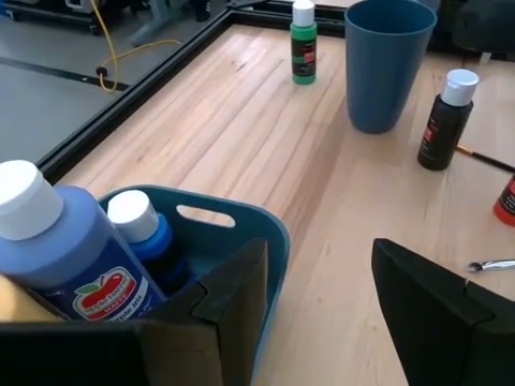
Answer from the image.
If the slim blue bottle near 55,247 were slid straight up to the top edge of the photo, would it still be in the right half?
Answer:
no
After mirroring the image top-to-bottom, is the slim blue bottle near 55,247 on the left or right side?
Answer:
left
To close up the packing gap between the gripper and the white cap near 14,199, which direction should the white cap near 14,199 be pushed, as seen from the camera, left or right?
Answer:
right
